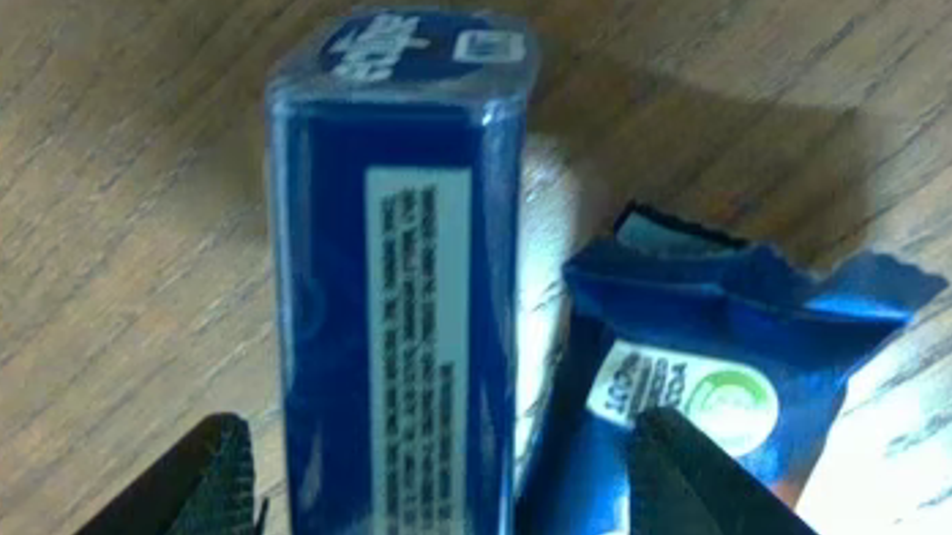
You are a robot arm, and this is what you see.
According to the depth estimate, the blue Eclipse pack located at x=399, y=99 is 6.6 cm from the camera.
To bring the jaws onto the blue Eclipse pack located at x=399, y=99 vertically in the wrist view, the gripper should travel 4.7 cm up.
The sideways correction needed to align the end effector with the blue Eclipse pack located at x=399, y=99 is 0.2 cm left.
